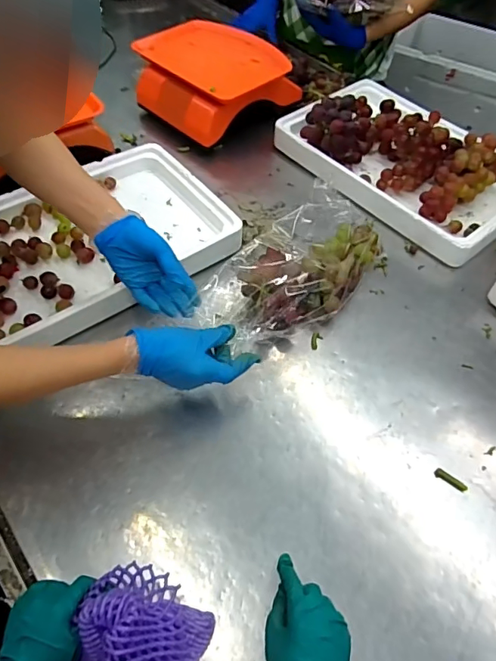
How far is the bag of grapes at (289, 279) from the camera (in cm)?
73.4
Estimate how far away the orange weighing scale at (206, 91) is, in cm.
103.5
